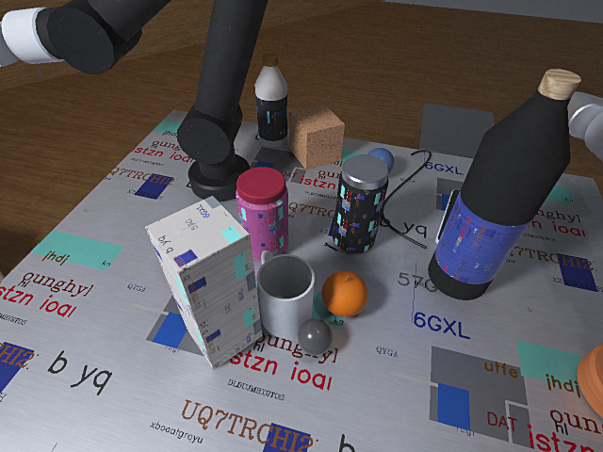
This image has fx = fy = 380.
From the look of it, the jar at (360,202) is 20.4 inches from the camera.
Of the spot at (281,187) and the box at (316,136), the one sitting further away is the box at (316,136).
Of the two, the spot at (68,48) and the bottle at (271,103), the farther is the bottle at (271,103).
The image puts the spot at (248,296) at a depth of 16.4 inches.
In terms of distance to the camera, between the spot at (350,129) and the spot at (254,247) the larger belongs to the spot at (350,129).
